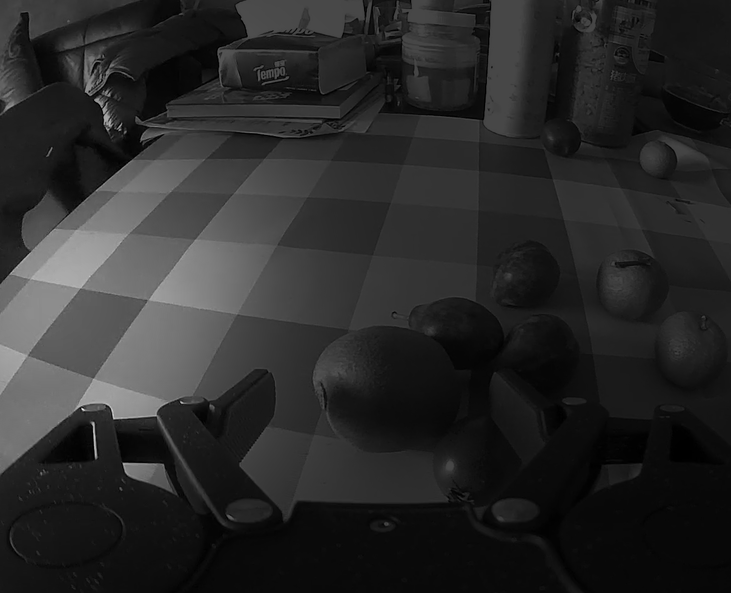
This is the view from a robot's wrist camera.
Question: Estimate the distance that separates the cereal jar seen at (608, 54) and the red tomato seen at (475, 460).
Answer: They're about 38.7 cm apart.

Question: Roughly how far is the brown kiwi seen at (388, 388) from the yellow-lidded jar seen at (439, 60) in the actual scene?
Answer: It comes to 39.5 cm.

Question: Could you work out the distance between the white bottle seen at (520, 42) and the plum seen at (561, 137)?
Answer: My estimate is 9.8 cm.

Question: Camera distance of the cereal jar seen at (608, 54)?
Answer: That's 33.2 cm.

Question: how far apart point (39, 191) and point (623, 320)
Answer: About 53.4 cm, straight-line.

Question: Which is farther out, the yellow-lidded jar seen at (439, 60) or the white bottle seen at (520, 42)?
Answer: It would be the yellow-lidded jar.

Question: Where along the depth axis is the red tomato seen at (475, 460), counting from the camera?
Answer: That's 14.5 cm.

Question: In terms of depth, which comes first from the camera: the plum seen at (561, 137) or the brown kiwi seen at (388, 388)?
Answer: Going with the brown kiwi.

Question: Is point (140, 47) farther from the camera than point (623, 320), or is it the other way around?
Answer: Point (140, 47), by depth.

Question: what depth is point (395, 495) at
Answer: I'd estimate 16.6 cm.

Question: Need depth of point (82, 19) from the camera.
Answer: Estimated at 147.9 cm.

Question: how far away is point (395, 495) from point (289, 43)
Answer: I'd say 47.4 cm.

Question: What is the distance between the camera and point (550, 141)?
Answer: 37.1 cm from the camera.

